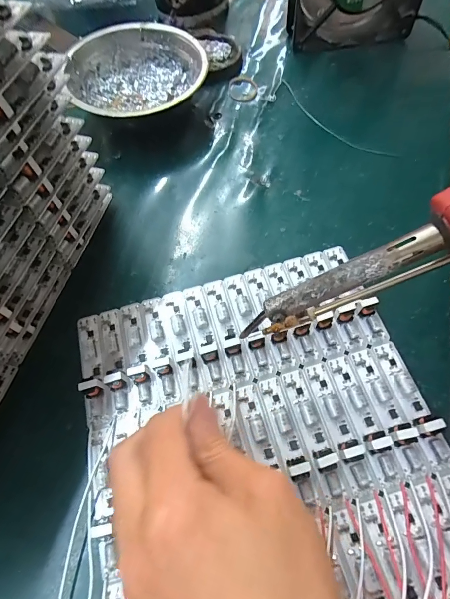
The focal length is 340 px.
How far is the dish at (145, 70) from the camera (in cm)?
31.8
